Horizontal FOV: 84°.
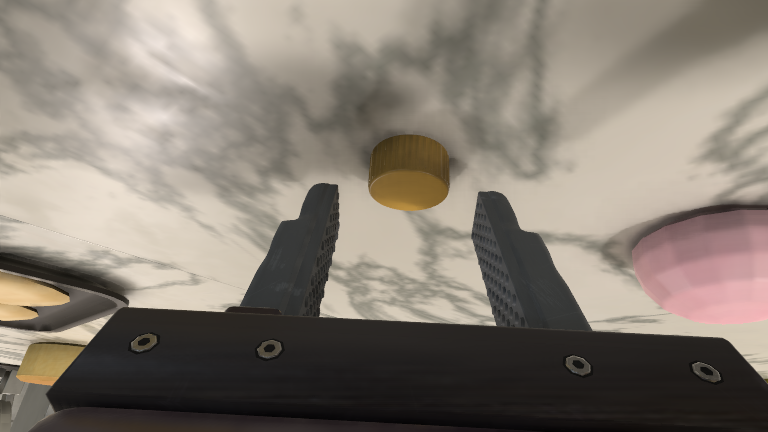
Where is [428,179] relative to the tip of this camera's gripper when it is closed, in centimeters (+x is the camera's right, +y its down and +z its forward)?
(0.7, -1.1, -1.0)

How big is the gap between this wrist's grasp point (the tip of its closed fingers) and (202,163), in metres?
0.090

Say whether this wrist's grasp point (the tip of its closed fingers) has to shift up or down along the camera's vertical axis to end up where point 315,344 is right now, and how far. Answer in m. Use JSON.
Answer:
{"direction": "down", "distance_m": 0.024}

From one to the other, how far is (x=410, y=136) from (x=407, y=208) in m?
0.032

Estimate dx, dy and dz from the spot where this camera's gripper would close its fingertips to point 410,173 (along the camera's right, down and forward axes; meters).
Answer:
(0.001, -0.013, -0.013)

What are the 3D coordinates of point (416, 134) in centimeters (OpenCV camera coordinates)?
(1.2, -3.0, 15.6)

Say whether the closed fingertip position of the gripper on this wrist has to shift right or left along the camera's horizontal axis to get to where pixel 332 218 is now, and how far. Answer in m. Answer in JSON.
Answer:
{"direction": "left", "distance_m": 0.026}

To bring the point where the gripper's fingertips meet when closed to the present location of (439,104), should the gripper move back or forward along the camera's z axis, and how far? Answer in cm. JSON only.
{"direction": "back", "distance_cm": 2.2}

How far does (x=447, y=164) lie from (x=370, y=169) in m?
0.029

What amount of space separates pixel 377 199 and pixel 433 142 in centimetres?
3.1

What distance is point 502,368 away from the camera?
68 millimetres

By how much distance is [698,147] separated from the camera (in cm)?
15.4

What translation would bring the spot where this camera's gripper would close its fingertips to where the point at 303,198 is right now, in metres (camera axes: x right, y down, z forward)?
(-0.047, -0.006, 0.041)

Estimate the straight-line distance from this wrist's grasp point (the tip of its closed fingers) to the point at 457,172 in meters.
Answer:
0.030

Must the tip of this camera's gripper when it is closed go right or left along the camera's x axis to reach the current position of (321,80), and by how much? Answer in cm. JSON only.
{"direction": "left", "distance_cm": 2.8}

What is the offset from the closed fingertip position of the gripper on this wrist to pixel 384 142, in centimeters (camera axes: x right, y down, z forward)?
(-0.8, -2.5, -0.4)

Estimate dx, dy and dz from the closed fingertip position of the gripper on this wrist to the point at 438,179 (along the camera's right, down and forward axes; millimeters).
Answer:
(11, -11, -10)

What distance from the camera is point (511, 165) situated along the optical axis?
17.0cm

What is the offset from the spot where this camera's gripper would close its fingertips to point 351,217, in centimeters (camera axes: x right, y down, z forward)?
(-2.5, 0.3, 5.6)

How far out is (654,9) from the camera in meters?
0.107
